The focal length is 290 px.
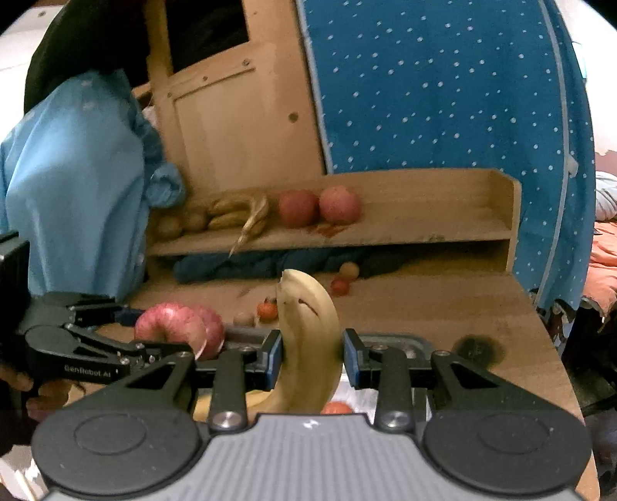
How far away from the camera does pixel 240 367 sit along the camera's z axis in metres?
0.08

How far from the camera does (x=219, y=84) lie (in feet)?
1.46

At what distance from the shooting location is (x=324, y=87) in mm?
411

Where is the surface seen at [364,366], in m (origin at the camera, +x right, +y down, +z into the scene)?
(0.019, 0.036, 0.097)

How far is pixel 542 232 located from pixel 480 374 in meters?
0.48

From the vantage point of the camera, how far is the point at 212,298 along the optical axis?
1.466ft

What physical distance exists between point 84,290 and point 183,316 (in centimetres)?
34.0

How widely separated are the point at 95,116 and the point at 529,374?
0.79 metres

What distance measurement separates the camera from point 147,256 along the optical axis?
1.759 feet

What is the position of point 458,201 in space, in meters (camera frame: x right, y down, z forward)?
(0.249, -0.111, 0.428)

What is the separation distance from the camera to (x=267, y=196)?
0.50 metres

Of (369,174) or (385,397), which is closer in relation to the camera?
(385,397)

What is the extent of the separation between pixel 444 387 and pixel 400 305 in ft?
0.98

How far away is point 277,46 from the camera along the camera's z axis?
0.38 meters

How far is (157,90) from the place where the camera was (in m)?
0.47

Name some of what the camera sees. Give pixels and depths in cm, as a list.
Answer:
- yellow banana (308,339): 12.5 cm

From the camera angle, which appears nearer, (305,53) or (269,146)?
(305,53)

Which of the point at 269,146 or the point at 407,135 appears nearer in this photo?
the point at 407,135
